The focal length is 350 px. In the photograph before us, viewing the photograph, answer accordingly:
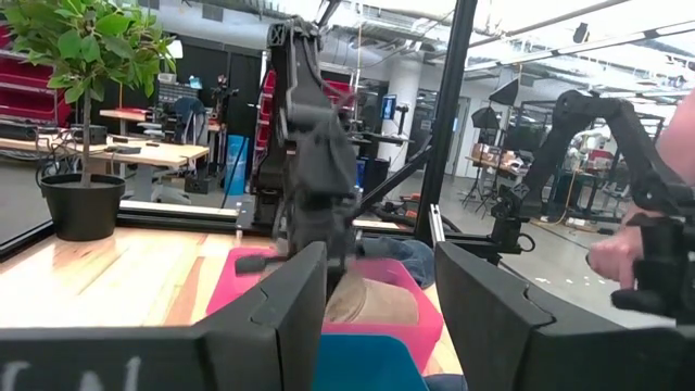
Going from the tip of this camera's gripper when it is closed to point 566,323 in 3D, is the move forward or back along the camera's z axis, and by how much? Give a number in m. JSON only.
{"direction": "back", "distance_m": 0.051}

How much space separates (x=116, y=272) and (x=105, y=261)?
47 mm

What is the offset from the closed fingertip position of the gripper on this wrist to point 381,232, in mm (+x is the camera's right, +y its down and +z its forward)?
(66, 64, 752)

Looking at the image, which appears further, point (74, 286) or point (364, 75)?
point (364, 75)

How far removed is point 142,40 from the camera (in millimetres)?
559

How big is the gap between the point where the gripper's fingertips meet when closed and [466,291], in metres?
0.03

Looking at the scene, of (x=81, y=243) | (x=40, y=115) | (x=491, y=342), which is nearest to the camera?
(x=491, y=342)

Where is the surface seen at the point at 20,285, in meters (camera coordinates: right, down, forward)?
(-0.432, 0.113, 0.456)

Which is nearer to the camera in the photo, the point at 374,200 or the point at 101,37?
the point at 101,37

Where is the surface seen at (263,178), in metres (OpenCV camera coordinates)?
(-0.176, -0.041, 0.711)

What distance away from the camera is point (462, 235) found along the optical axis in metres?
0.92

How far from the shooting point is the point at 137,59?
565mm

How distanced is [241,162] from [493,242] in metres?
3.89

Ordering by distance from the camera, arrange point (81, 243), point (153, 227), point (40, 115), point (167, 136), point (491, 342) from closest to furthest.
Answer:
point (491, 342) < point (81, 243) < point (153, 227) < point (167, 136) < point (40, 115)

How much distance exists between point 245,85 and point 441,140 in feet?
13.98

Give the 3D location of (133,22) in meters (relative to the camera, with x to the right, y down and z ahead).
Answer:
(-0.340, -0.276, 0.544)

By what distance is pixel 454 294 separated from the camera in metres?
0.09

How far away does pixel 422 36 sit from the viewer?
499.1cm

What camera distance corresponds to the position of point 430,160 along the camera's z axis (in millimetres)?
800

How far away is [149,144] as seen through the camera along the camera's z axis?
2215 mm

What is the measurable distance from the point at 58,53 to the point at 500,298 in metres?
0.73

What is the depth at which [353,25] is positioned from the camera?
15.999 feet

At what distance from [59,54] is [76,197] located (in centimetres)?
22.5

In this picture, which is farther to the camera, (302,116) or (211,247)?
(211,247)

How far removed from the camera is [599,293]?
3016 mm

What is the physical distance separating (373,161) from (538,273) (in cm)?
206.8

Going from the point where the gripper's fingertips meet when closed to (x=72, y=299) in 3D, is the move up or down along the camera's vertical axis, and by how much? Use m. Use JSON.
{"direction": "down", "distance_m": 0.108}
